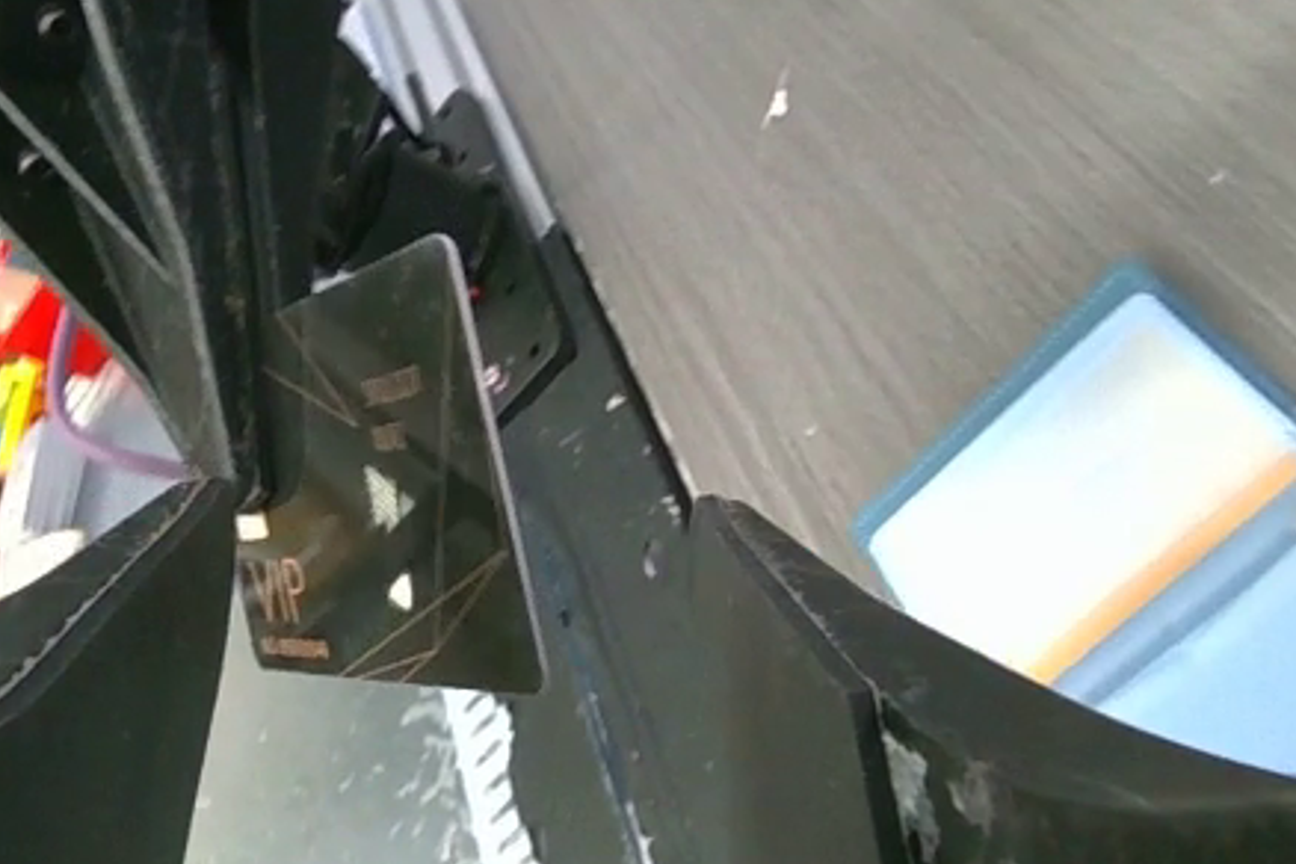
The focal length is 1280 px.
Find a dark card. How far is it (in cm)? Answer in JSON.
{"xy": [395, 463], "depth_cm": 18.1}
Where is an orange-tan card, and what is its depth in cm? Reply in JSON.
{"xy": [1152, 554], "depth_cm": 28.5}
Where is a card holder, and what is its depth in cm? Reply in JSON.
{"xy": [1256, 537], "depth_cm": 26.6}
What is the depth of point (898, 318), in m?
0.379
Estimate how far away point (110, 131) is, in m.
0.204
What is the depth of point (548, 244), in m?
0.540
